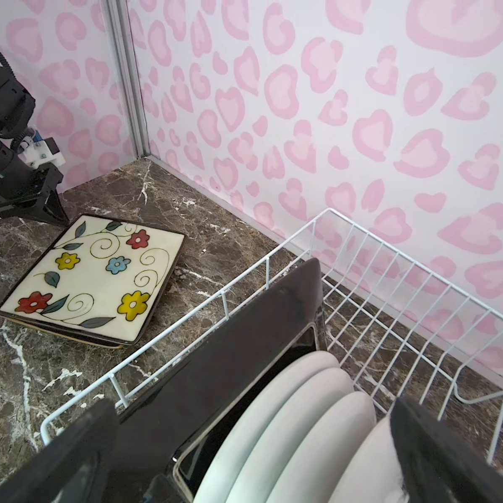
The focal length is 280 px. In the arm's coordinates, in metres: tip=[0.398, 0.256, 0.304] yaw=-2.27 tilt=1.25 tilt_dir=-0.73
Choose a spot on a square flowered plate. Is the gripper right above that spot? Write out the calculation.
Square flowered plate: pixel (86, 296)
Where the gripper would land: (236, 479)
Offset right in the image ≈ -0.229 m
Offset up in the image ≈ 0.221 m
Image right, in the arm's axes = (cos(yaw), sin(yaw)) = (cos(-2.27), sin(-2.27)) = (-0.644, -0.765)
Image up, in the arm's axes = (-sin(yaw), cos(yaw)) = (0.765, -0.644)
Move = offset right * image right + offset up * image up = -0.229 * (-0.644, -0.765) + 0.221 * (0.765, -0.644) = (0.317, 0.033) m
Goal = tip + move = (0.398, 0.256) + (0.317, 0.033) = (0.715, 0.289) m
Length of the move = sqrt(0.317^2 + 0.033^2) = 0.319 m
Lined up (within 0.02 m)? 0.319 >= 0.02, so no
